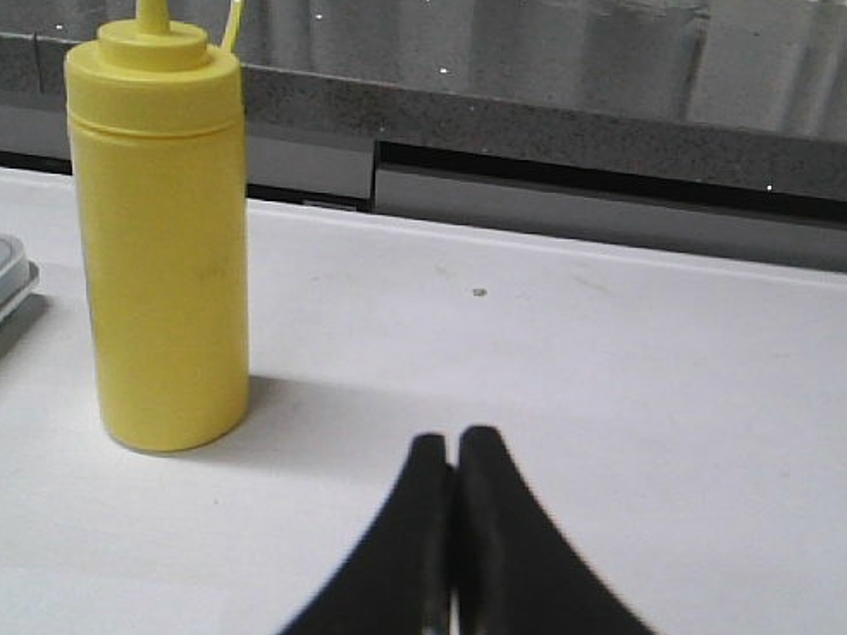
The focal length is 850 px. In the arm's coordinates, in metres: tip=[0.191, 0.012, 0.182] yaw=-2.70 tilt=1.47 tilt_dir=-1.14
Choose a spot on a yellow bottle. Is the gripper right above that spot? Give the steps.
Yellow bottle: at (159, 252)
Where the gripper would land: below the picture
Gap right in the picture ≈ -0.109 m
Gap up in the picture ≈ 0.193 m
Picture right, in the arm's axes = (cos(yaw), sin(yaw)) = (cos(-2.70), sin(-2.70)) = (-0.904, -0.427)
Picture up, in the arm's axes = (-sin(yaw), cos(yaw)) = (0.427, -0.904)
Move = gap right × picture right + gap up × picture up = -0.109 × (-0.904, -0.427) + 0.193 × (0.427, -0.904) = (0.181, -0.128) m
Target = tip + move = (0.191, 0.012) + (0.181, -0.128) = (0.372, -0.116) m
Distance to move = √(0.181² + (-0.128)²) = 0.222 m
Lined up (within 0.02 m)? 0.222 ≥ 0.02, so no
